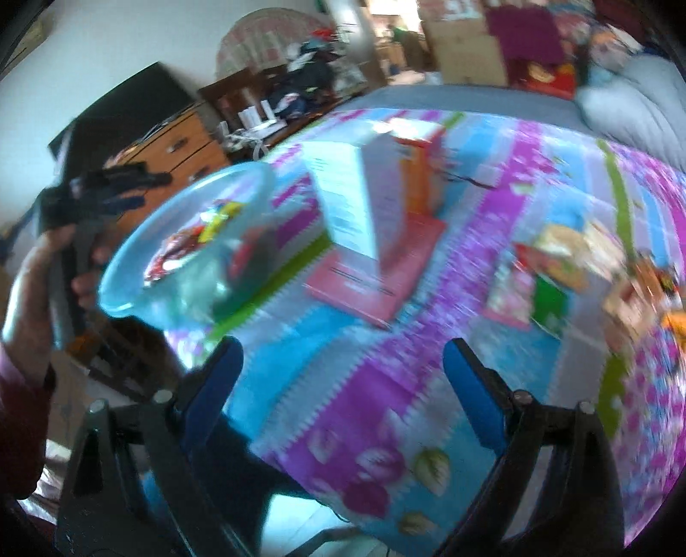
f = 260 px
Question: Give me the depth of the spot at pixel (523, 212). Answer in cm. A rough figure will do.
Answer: 32 centimetres.

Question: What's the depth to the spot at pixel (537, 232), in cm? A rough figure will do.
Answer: 30 centimetres.

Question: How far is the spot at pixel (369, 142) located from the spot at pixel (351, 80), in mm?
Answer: 2068 millimetres.

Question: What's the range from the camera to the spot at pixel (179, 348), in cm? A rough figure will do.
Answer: 34 centimetres.

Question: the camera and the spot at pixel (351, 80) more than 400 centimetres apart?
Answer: No.

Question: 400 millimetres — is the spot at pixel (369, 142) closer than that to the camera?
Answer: Yes.

